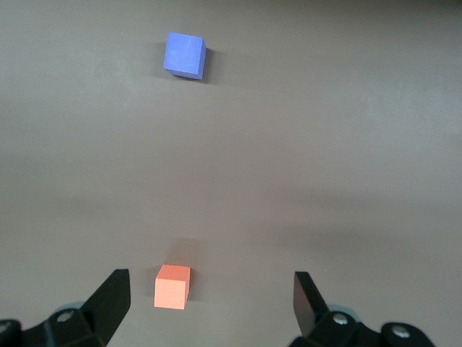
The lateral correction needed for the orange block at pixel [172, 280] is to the left.
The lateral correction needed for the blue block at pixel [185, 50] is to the left.
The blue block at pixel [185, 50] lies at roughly 46.9 cm from the camera.
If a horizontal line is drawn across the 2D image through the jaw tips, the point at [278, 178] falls above it.
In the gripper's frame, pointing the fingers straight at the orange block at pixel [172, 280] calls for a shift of 10.6 cm to the left and 19.2 cm down.
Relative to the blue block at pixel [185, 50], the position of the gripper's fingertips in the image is lower.
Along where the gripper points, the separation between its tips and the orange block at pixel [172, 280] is 36.8 cm.
